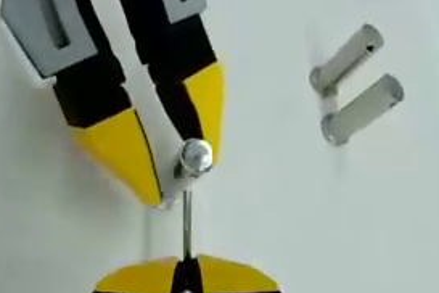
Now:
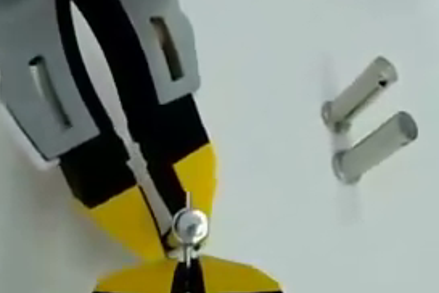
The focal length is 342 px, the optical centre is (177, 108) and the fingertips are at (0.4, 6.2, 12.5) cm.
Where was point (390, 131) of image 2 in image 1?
[377, 92]
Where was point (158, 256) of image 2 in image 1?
[155, 200]
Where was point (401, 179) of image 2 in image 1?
[388, 143]
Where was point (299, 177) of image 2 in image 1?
[290, 139]
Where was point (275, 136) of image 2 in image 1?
[266, 98]
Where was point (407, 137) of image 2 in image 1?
[394, 98]
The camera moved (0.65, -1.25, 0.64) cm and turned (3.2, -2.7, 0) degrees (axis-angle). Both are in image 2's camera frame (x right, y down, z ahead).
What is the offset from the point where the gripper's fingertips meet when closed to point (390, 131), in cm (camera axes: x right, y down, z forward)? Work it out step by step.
Match in image 1: (377, 92)
Lens distortion: too large to triangulate
Depth by eye ≈ 16.9 cm
Right of the camera ≈ 12.2 cm
Down from the camera ≈ 1.3 cm
Offset = (right, down, depth) − fingertips = (12.2, 1.3, 16.9) − (0.4, 6.2, 12.5) = (11.8, -4.9, 4.4) cm
Between the fingers? no
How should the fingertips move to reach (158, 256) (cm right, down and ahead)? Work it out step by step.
Match in image 1: (155, 200)
Lens distortion: too large to triangulate
Depth by eye ≈ 13.0 cm
Right of the camera ≈ -0.8 cm
Down from the camera ≈ 6.0 cm
Offset = (right, down, depth) − fingertips = (-0.8, 6.0, 13.0) − (0.4, 6.2, 12.5) = (-1.2, -0.2, 0.5) cm
Between the fingers? yes
